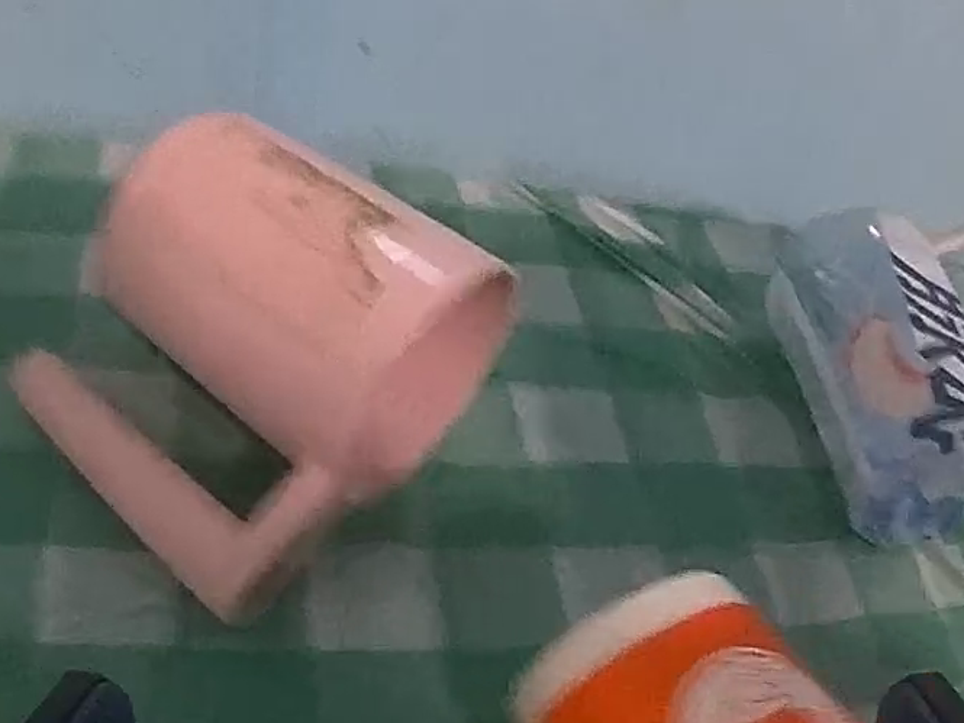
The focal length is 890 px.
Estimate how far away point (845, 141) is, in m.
0.366
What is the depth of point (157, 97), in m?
0.301
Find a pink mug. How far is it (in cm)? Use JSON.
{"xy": [332, 313], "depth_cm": 19.5}
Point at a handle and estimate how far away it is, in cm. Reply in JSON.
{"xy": [228, 562], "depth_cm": 19.8}
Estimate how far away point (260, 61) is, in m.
0.299
